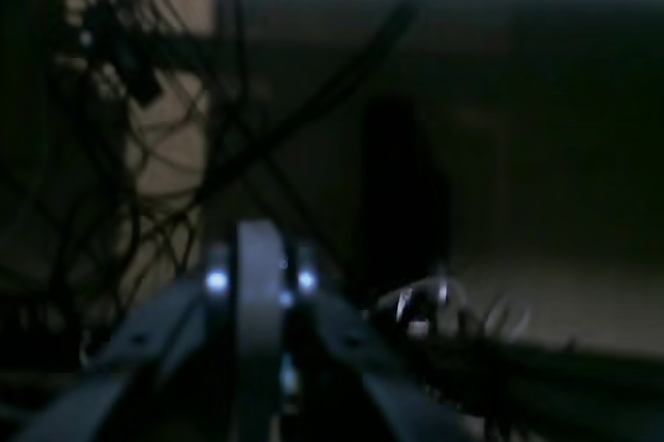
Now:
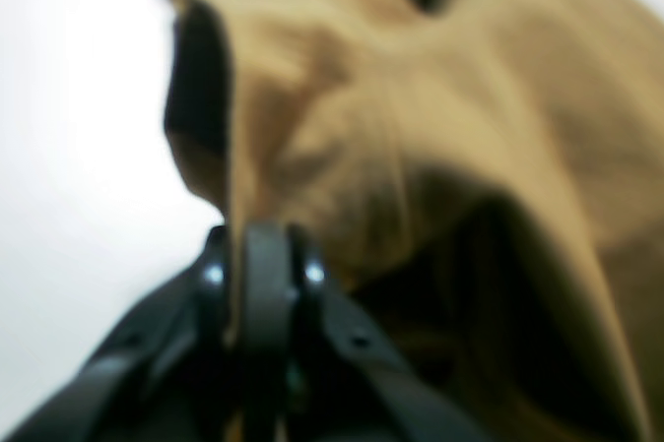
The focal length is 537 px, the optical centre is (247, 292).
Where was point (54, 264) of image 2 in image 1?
out of view
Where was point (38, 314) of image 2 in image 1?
out of view
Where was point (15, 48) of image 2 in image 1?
out of view
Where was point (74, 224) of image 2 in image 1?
out of view
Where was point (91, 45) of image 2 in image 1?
out of view
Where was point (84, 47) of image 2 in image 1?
out of view
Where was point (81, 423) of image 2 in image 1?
on the gripper
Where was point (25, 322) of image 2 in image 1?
out of view
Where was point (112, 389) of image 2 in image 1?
on the gripper
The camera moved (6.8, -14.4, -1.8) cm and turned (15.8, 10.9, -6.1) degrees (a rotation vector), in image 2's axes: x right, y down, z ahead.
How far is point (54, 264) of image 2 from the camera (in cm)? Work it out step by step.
In image 1: out of view, so can't triangulate
Estimated depth ~ 18.3 cm
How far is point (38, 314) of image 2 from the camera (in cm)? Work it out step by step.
In image 1: out of view, so can't triangulate
Estimated depth ~ 17.7 cm
